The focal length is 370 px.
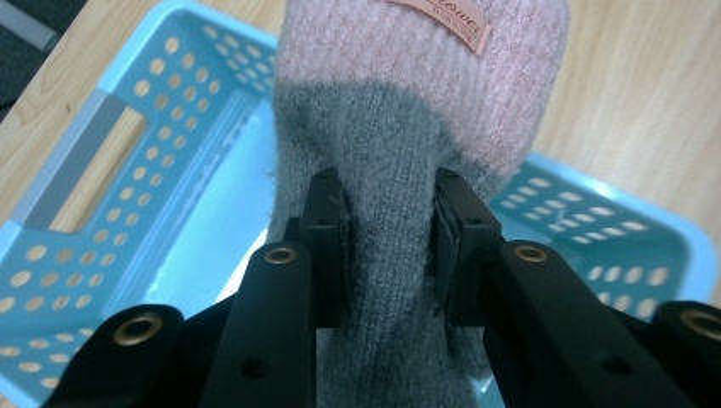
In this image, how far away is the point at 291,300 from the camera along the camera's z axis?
6.3 cm

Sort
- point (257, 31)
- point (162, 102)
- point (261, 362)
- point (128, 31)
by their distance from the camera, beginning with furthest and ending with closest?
point (128, 31)
point (162, 102)
point (257, 31)
point (261, 362)

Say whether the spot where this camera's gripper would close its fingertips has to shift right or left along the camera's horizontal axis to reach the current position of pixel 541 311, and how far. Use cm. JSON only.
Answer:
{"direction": "right", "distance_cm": 2.4}

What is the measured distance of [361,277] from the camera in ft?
0.290

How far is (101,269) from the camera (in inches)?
9.36

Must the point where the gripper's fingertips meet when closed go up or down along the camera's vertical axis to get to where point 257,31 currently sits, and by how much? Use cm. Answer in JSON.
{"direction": "up", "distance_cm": 8.6}

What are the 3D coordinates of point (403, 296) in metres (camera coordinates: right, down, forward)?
(0.010, 0.022, 0.087)

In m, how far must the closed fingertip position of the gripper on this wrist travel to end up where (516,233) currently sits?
0.159

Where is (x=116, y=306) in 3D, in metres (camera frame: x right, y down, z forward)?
(-0.170, 0.071, 0.254)

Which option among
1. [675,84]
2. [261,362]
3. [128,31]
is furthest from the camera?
[128,31]

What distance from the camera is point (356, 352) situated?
8.7cm

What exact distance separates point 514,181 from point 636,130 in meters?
0.127

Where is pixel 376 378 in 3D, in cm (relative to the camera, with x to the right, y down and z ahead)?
(0.4, 4.1, 8.7)

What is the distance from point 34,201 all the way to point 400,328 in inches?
8.17

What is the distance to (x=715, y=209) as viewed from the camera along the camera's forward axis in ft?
0.755

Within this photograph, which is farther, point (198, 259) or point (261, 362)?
point (198, 259)

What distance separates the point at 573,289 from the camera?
0.065m

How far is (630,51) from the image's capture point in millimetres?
255

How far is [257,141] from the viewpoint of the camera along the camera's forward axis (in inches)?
10.67

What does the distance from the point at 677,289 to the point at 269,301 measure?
175 millimetres

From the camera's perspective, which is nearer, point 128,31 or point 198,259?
point 198,259

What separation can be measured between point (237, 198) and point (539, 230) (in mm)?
204

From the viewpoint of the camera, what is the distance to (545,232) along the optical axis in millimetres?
227

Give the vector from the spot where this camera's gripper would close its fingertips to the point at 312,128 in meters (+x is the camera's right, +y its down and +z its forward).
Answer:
(-0.020, -0.019, 0.006)

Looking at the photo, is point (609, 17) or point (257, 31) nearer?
point (257, 31)

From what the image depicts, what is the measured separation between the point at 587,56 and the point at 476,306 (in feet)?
0.828

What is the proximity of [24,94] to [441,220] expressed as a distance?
1.219ft
